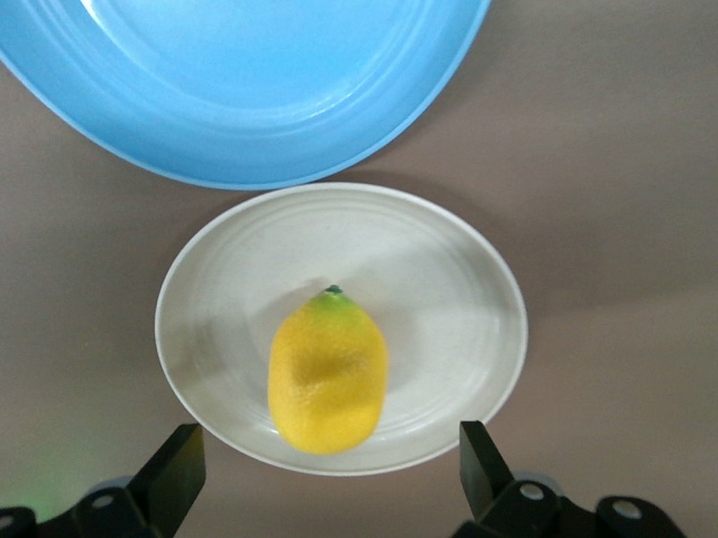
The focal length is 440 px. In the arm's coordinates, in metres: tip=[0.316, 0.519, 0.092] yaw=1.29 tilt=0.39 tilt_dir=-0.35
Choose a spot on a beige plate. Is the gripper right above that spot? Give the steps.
Beige plate: pixel (471, 280)
Spot straight below the gripper: (339, 357)
Gap right in the picture ≈ 0.066 m
Gap up in the picture ≈ 0.020 m
Picture right, in the arm's axes = (cos(yaw), sin(yaw)) = (cos(1.29), sin(1.29)) = (0.277, 0.961)
Picture up, in the arm's axes = (-sin(yaw), cos(yaw)) = (-0.961, 0.277)
Move = gap right × picture right + gap up × picture up = 0.066 × (0.277, 0.961) + 0.020 × (-0.961, 0.277) = (-0.001, 0.069) m
Target = tip + move = (0.316, 0.519) + (-0.001, 0.069) = (0.315, 0.588) m
Length of the move = √((-0.001)² + 0.069²) = 0.069 m
Lined up (within 0.02 m)? 0.069 ≥ 0.02, so no
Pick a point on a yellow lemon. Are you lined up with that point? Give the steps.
Yellow lemon: pixel (328, 376)
Spot straight below the gripper: (339, 357)
Gap right in the picture ≈ -0.005 m
Gap up in the picture ≈ -0.006 m
Picture right, in the arm's axes = (cos(yaw), sin(yaw)) = (cos(1.29), sin(1.29)) = (0.277, 0.961)
Picture up, in the arm's axes = (-sin(yaw), cos(yaw)) = (-0.961, 0.277)
Move = gap right × picture right + gap up × picture up = -0.005 × (0.277, 0.961) + (-0.006) × (-0.961, 0.277) = (0.004, -0.006) m
Target = tip + move = (0.316, 0.519) + (0.004, -0.006) = (0.320, 0.513) m
Length of the move = √(0.004² + (-0.006)²) = 0.007 m
Lined up (within 0.02 m)? 0.007 < 0.02, so yes
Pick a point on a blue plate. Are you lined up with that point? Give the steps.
Blue plate: pixel (247, 79)
Spot straight below the gripper: (339, 357)
Gap right in the picture ≈ -0.036 m
Gap up in the picture ≈ 0.115 m
Picture right, in the arm's axes = (cos(yaw), sin(yaw)) = (cos(1.29), sin(1.29)) = (0.277, 0.961)
Picture up, in the arm's axes = (-sin(yaw), cos(yaw)) = (-0.961, 0.277)
Move = gap right × picture right + gap up × picture up = -0.036 × (0.277, 0.961) + 0.115 × (-0.961, 0.277) = (-0.120, -0.003) m
Target = tip + move = (0.316, 0.519) + (-0.120, -0.003) = (0.196, 0.516) m
Length of the move = √((-0.120)² + (-0.003)²) = 0.120 m
Lined up (within 0.02 m)? 0.120 ≥ 0.02, so no
